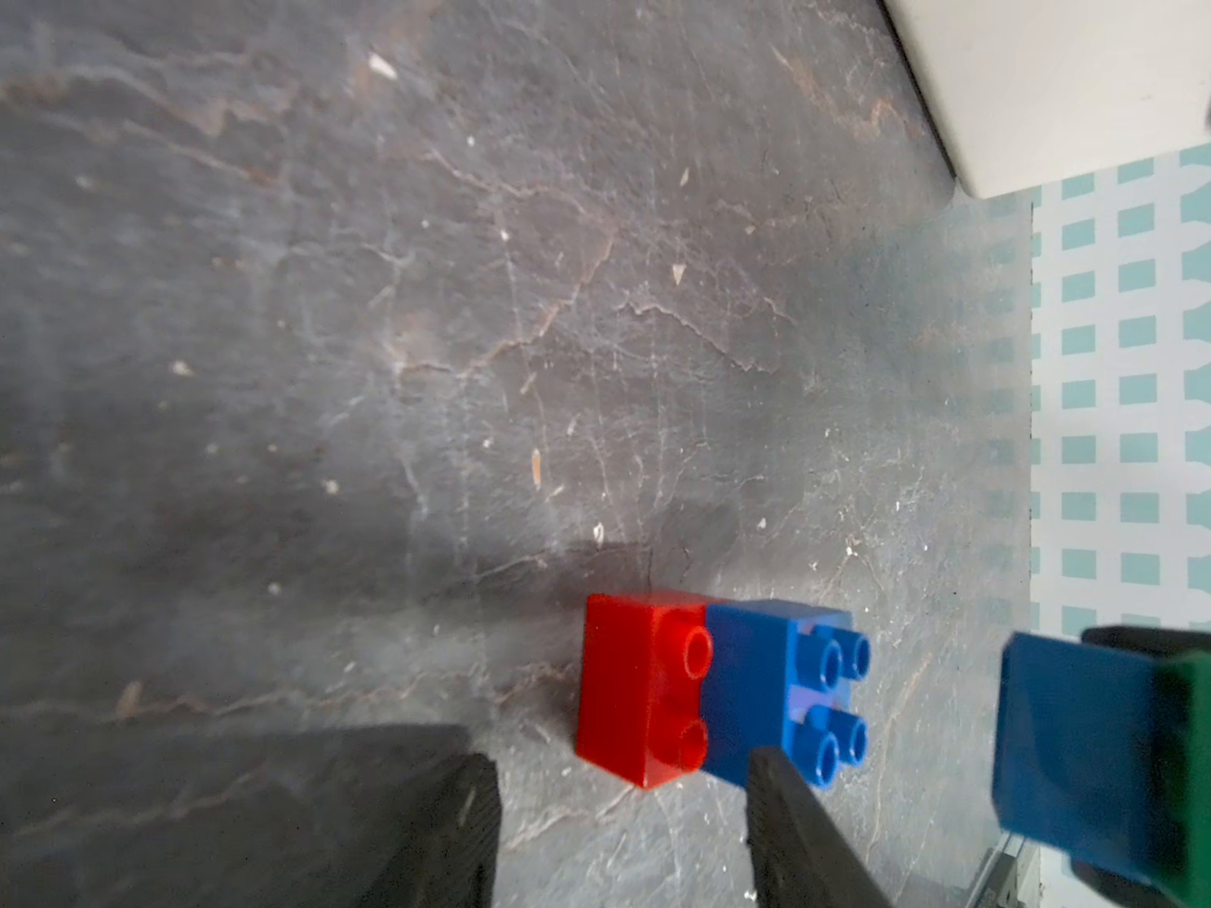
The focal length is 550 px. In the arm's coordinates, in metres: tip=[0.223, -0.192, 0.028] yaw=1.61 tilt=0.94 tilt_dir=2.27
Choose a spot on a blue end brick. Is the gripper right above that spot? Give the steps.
Blue end brick: pixel (792, 654)
Going straight down, the gripper lands at: (546, 751)
Error right in the image ~ 0.030 m
Error up in the image ~ 0.019 m
Image right, in the arm's axes = (cos(yaw), sin(yaw)) = (cos(1.61), sin(1.61)) = (-0.039, 0.999)
Image up, in the arm's axes = (-sin(yaw), cos(yaw)) = (-0.999, -0.039)
Move = error right * image right + error up * image up = 0.030 * (-0.039, 0.999) + 0.019 * (-0.999, -0.039) = (-0.020, 0.029) m
Target = tip + move = (0.223, -0.192) + (-0.020, 0.029) = (0.203, -0.163) m
Distance to move = sqrt((-0.020)**2 + 0.029**2) = 0.035 m
Lined up (within 0.02 m)? 0.035 >= 0.02, so no
